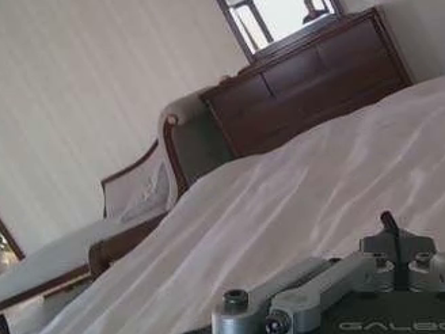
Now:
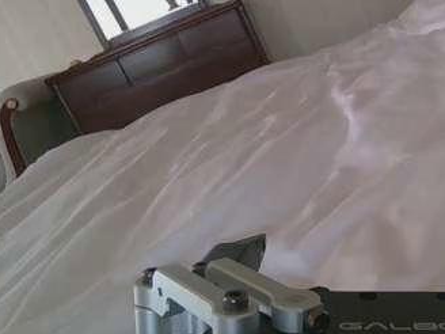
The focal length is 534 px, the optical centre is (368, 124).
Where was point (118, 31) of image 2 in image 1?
[262, 43]
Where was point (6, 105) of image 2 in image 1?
[167, 120]
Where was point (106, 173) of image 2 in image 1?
[250, 225]
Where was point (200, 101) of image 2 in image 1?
[339, 131]
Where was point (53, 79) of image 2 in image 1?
[206, 94]
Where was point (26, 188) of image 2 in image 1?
[180, 223]
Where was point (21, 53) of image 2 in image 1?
[179, 70]
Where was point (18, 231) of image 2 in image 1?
[168, 292]
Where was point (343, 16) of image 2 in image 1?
out of view
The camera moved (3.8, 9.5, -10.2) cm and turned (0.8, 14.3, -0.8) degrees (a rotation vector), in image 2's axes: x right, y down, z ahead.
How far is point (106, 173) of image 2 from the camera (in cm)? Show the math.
In image 1: (250, 225)
Lens distortion: small
Corrected for the turn = (250, 225) rotated by (-0.8, -14.3, 0.8) degrees = (96, 240)
Parallax in y = 240 - 173 = 67 px
Pixels from centre = 240 - 124 = 116 px
Depth = (focal length * move down - pixels from centre * move ahead) / parallax = (534 * 9.5 - 116 * (-10.2)) / 67 = (5073 - (-1183.2)) / 67 = 6256.2 / 67 = 93.4 cm
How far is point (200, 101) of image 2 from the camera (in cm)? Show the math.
In image 1: (339, 131)
Lens distortion: small
Corrected for the turn = (339, 131) rotated by (-0.8, -14.3, 0.8) degrees = (200, 138)
Parallax in y = 138 - 101 = 37 px
Pixels from centre = 138 - 124 = 14 px
Depth = (focal length * move down - pixels from centre * move ahead) / parallax = (534 * 9.5 - 14 * (-10.2)) / 37 = (5073 - (-142.8)) / 37 = 5215.8 / 37 = 141.0 cm
